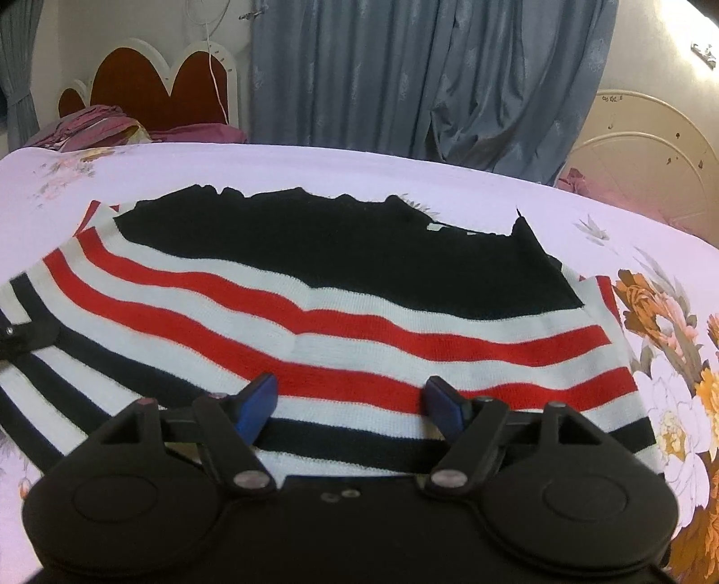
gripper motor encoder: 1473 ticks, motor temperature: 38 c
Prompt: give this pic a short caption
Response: striped knit fabric on a bed

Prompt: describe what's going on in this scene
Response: a piece of knit fabric with black, white and red stripes is spread out on a pale bed sheet printed with flowers. a black gripper is in the foreground, and behind the bed there are blue-grey curtains and some curved, cream-edged panels.

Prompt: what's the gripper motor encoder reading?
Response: 1473 ticks

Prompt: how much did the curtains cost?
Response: can't tell from a photo

Prompt: how far away is pixel column 519, row 148 from the camera in this shot
Use cm. Return JSON.
Response: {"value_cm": 113.8}

Prompt: the bed at column 562, row 211 further than 20 centimetres from cam
Return JSON.
Response: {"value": true}

